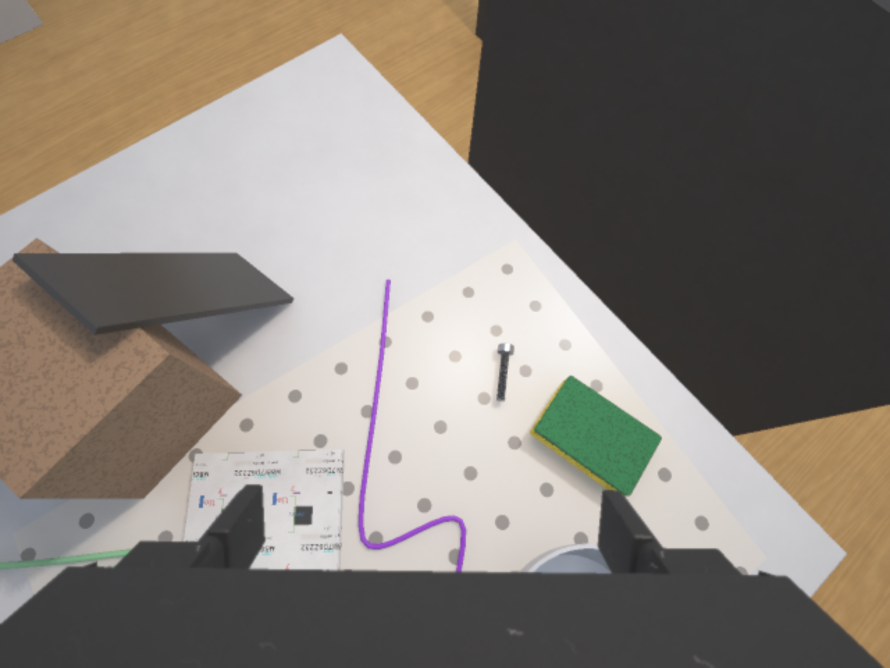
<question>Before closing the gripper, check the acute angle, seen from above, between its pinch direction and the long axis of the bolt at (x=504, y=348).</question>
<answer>~83 deg</answer>
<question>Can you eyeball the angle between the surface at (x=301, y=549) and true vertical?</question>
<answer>~90 deg</answer>
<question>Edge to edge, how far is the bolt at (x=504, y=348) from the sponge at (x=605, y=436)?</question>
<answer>~0.032 m</answer>
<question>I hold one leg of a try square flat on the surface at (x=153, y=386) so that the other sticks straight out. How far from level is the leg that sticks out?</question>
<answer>~0 deg</answer>
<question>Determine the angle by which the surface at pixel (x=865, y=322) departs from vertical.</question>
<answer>~0 deg</answer>
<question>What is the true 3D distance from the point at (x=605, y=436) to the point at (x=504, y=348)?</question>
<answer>~0.111 m</answer>
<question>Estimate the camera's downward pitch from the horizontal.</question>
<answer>~71 deg</answer>
